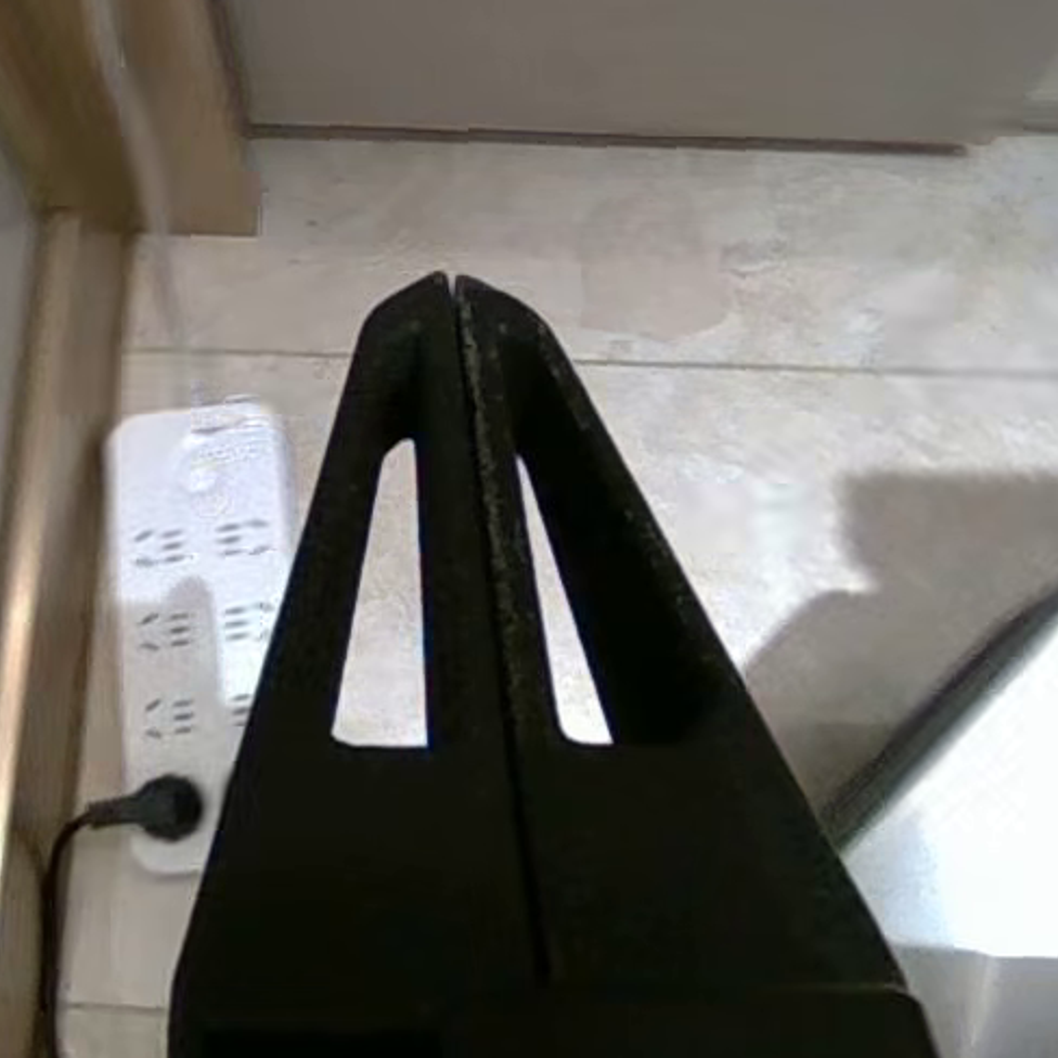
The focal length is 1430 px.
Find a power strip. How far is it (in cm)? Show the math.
Pixel: (200, 462)
Endpoints: (202, 408), (202, 790)
Size in pixels = 790 − 408 = 382 px
Real size ≈ 19.4 cm
Depth = focal length × real size ÷ size in pixels = 1430 × 19.4 ÷ 382 = 72.6 cm
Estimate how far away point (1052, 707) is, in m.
0.459
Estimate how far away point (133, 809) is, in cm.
67.9
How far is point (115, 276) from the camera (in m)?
0.774
